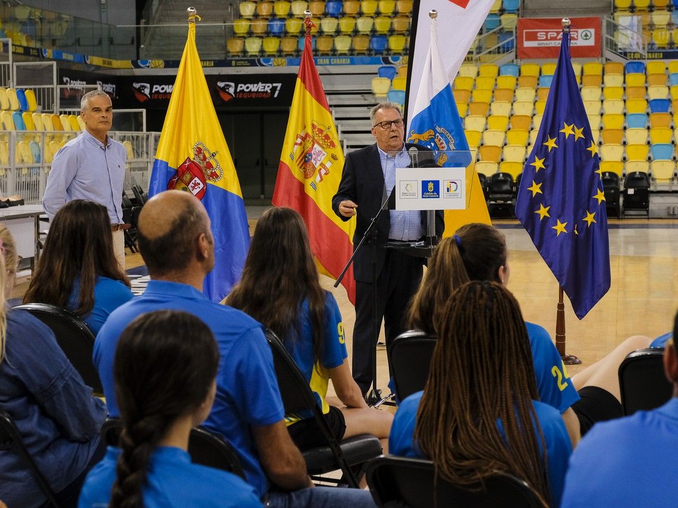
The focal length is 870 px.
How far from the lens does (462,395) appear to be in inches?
67.6

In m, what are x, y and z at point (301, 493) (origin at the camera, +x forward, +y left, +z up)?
(2.15, 0.09, -0.59)

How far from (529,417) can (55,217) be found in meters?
1.95

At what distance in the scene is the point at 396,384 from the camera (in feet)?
9.27

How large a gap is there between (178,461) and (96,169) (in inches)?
167

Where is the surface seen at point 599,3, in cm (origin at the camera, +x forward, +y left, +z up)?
(2005, -599, 576)

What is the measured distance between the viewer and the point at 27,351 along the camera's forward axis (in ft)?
7.17

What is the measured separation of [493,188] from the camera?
49.8ft

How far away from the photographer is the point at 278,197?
5874 millimetres

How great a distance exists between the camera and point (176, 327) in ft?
4.60

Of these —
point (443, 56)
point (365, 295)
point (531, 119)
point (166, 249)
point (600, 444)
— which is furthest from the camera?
point (531, 119)

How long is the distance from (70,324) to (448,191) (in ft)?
6.50

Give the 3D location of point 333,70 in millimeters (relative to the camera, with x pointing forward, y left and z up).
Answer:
(19093, 122, 4036)

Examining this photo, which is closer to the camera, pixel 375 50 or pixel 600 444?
pixel 600 444

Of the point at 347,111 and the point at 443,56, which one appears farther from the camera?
the point at 347,111

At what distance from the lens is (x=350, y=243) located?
5.96m

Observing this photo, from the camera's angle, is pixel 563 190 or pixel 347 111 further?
pixel 347 111

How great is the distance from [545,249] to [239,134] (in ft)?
53.1

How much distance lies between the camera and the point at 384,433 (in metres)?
2.99

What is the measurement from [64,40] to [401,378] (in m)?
16.8

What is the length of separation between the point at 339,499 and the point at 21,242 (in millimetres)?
7070

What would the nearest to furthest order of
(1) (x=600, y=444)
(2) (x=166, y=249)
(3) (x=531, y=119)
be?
(1) (x=600, y=444) < (2) (x=166, y=249) < (3) (x=531, y=119)

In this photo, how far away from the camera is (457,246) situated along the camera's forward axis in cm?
266
